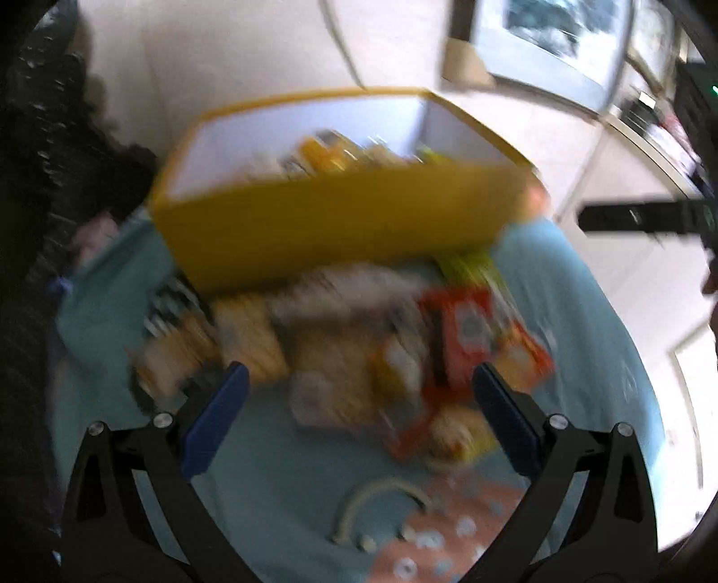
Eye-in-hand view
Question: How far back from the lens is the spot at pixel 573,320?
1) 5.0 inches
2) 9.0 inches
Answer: 2) 9.0 inches

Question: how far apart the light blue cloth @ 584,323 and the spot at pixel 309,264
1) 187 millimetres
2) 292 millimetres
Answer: 2) 292 millimetres

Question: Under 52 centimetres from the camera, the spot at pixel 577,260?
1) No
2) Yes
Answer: 2) Yes

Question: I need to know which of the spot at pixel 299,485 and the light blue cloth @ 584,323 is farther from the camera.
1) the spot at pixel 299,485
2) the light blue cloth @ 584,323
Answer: 2) the light blue cloth @ 584,323

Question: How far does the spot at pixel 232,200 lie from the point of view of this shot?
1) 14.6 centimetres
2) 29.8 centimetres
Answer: 1) 14.6 centimetres

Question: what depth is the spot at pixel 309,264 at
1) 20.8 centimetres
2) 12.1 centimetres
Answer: 1) 20.8 centimetres

